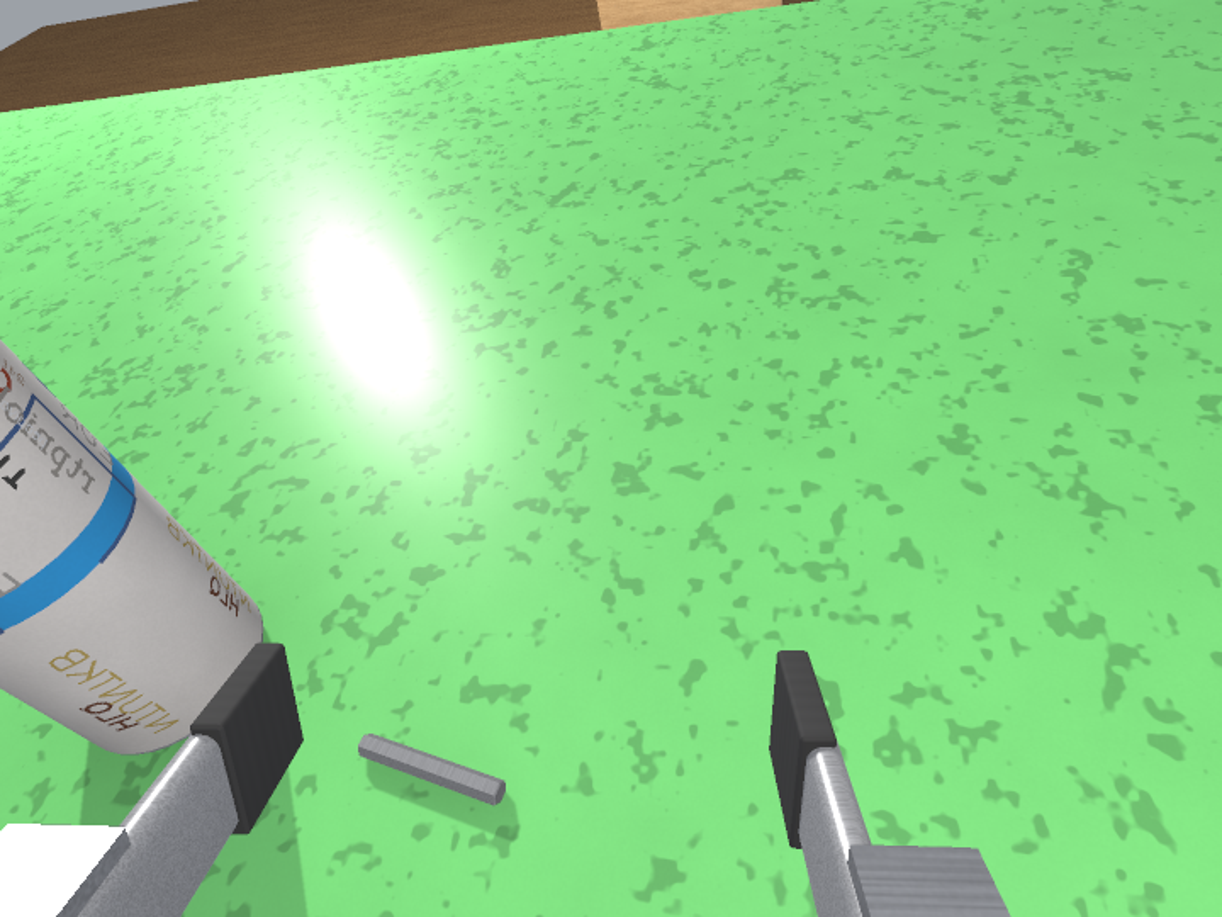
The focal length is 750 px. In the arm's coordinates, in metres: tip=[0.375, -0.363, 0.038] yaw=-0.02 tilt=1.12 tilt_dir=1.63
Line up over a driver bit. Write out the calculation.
Driver bit: at (433, 768)
Spot straight below the gripper: (590, 801)
Error right in the picture: about -0.038 m
Error up in the picture: about 0.007 m
Picture right, in the arm's axes = (cos(yaw), sin(yaw)) = (cos(-0.02), sin(-0.02)) = (1.000, -0.020)
Picture up, in the arm's axes = (-sin(yaw), cos(yaw)) = (0.020, 1.000)
Move = error right * picture right + error up * picture up = -0.038 * (1.000, -0.020) + 0.007 * (0.020, 1.000) = (-0.038, 0.008) m
New position = tip + move = (0.375, -0.363) + (-0.038, 0.008) = (0.337, -0.355) m
Distance to move = sqrt((-0.038)^2 + 0.008^2) = 0.039 m
Lined up before the move (within 0.02 m)? 0.039 >= 0.02, so no
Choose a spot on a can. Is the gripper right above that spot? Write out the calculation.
Can: at (104, 586)
Spot straight below the gripper: (590, 801)
Error right in the picture: about -0.101 m
Error up in the picture: about 0.029 m
Picture right, in the arm's axes = (cos(yaw), sin(yaw)) = (cos(-0.02), sin(-0.02)) = (1.000, -0.020)
Picture up, in the arm's axes = (-sin(yaw), cos(yaw)) = (0.020, 1.000)
Move = error right * picture right + error up * picture up = -0.101 * (1.000, -0.020) + 0.029 * (0.020, 1.000) = (-0.100, 0.031) m
New position = tip + move = (0.375, -0.363) + (-0.100, 0.031) = (0.275, -0.332) m
Distance to move = sqrt((-0.100)^2 + 0.031^2) = 0.105 m
Lined up (within 0.02 m)? 0.105 >= 0.02, so no
